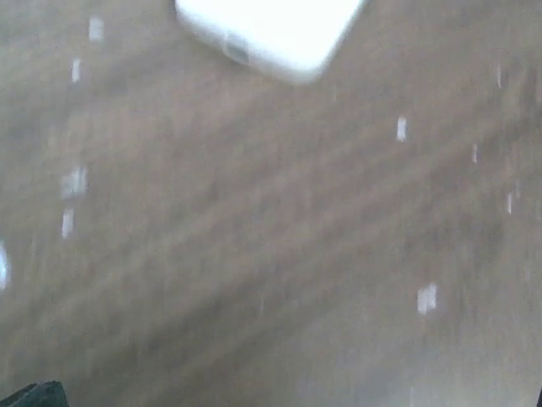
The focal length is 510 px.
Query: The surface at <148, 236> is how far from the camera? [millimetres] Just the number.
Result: 197
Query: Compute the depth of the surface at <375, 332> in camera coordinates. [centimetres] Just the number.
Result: 19.0
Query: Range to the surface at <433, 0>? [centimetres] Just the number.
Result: 25.7
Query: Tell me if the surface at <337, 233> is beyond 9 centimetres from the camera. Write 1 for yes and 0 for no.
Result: 1
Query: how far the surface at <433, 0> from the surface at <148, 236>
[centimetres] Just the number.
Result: 18.5
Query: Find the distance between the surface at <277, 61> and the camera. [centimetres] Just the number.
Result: 22.8
